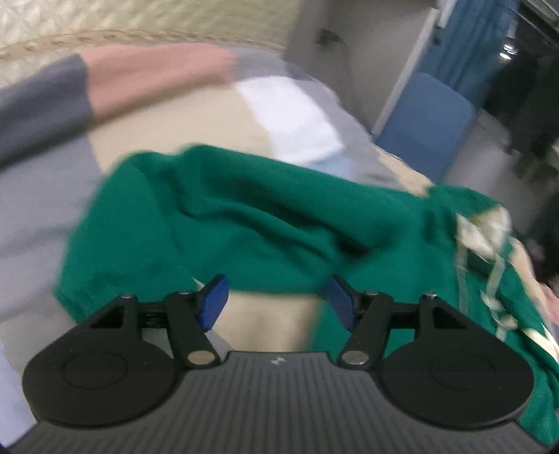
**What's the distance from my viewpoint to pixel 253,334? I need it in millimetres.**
197

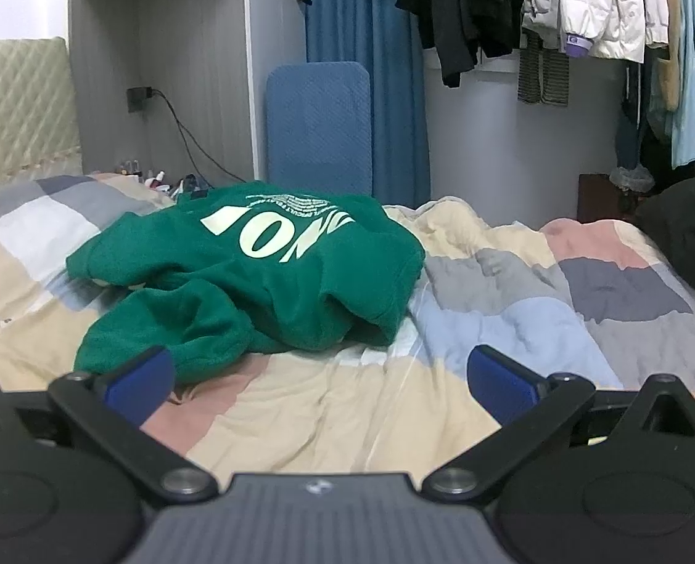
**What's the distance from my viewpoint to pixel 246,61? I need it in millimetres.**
1525

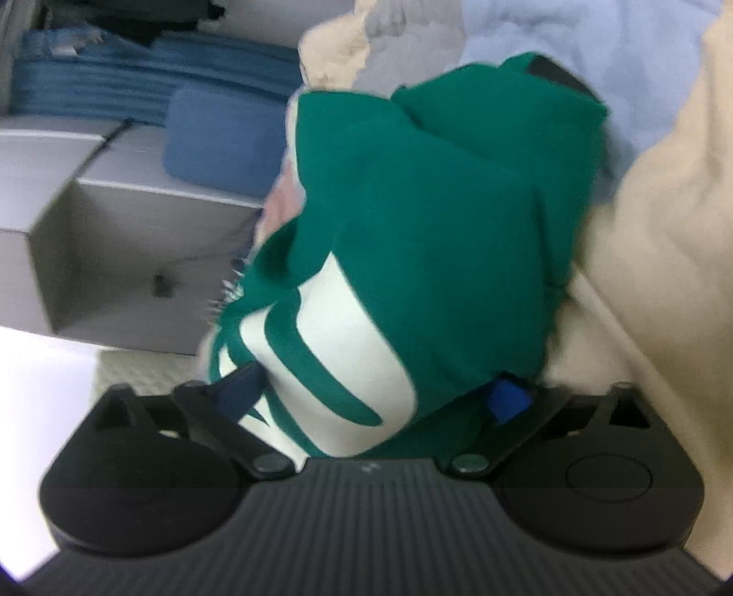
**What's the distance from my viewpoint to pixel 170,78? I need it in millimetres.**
1609

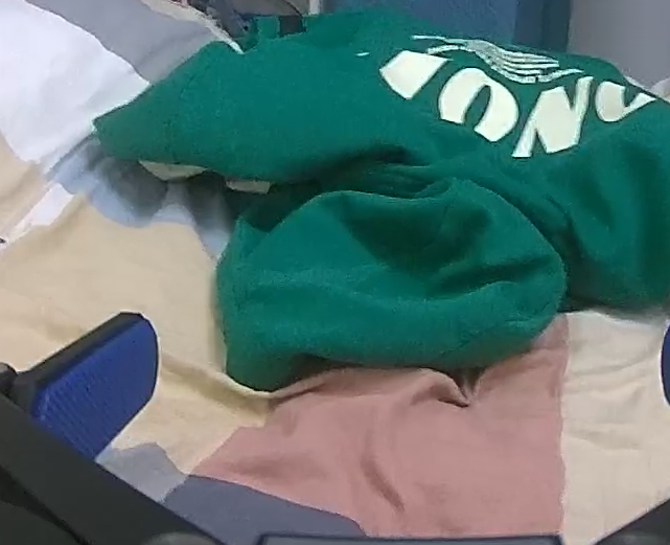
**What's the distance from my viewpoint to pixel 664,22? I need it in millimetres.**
2335

